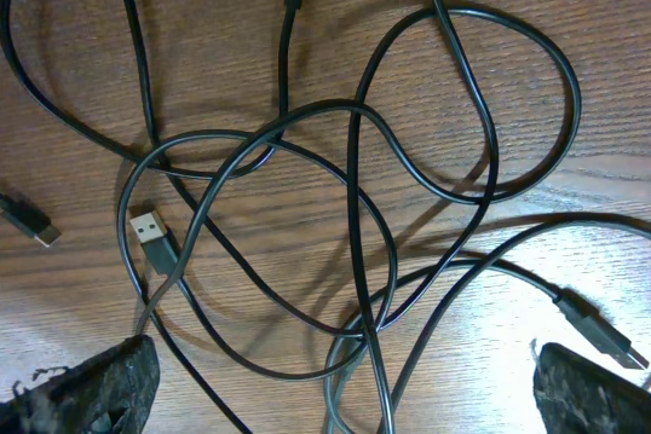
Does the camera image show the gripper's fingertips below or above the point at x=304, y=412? Above
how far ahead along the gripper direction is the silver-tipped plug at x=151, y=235 3.4 in
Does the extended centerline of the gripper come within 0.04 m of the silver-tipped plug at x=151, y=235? No
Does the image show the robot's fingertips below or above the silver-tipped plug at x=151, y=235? Below
